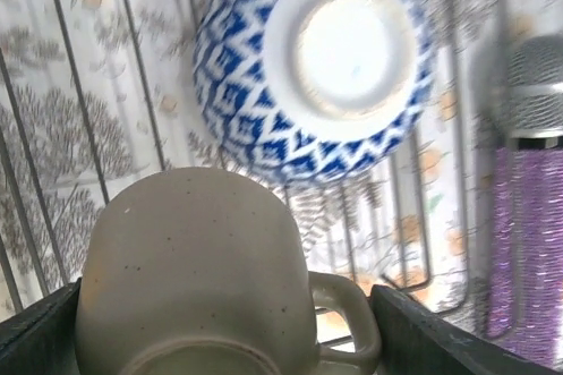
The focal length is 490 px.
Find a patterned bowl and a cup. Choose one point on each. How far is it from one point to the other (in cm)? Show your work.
Patterned bowl: pixel (317, 48), depth ≈ 18.8 cm
Cup: pixel (201, 352), depth ≈ 10.3 cm
Gap across the image ≈ 10.4 cm
Depth gap = 18.8 − 10.3 = 8.5 cm
Distance = √(gap across the image² + depth gap²) = √(10.4² + 8.5²) = 13.4 cm
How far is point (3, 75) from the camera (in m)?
0.243
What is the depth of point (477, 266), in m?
0.314
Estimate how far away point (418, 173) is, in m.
0.293
